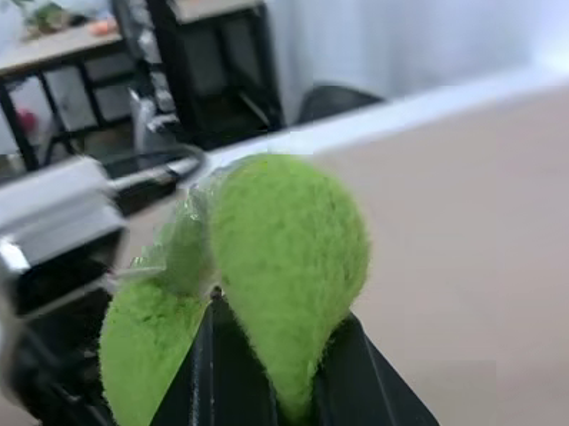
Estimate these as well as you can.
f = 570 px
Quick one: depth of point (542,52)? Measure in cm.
85.4 cm
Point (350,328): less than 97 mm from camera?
Yes
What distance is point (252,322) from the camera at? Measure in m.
0.071 m
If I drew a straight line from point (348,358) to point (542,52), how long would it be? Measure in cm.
89.3 cm
